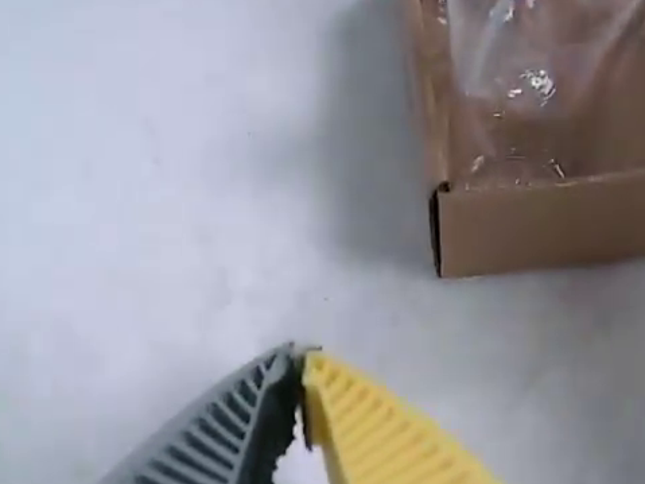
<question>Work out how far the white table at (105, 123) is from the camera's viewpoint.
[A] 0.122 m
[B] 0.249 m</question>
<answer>B</answer>
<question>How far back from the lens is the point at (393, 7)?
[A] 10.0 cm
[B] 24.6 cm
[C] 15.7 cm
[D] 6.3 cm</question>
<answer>B</answer>
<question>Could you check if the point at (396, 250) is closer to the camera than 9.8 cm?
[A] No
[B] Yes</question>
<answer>A</answer>
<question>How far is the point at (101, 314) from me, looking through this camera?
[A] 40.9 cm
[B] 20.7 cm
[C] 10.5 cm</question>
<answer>B</answer>
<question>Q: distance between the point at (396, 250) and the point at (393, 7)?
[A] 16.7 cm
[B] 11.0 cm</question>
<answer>B</answer>
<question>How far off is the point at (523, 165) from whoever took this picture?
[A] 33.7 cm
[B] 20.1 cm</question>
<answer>B</answer>
